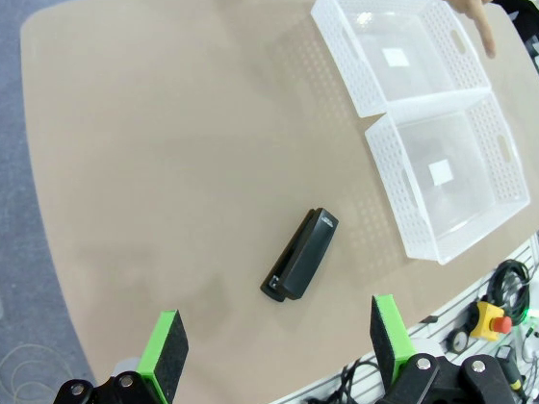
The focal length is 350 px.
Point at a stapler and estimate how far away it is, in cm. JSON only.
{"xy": [301, 255], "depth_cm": 37.7}
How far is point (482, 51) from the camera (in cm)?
60.9
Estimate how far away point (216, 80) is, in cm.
43.0
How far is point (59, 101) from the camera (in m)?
0.375
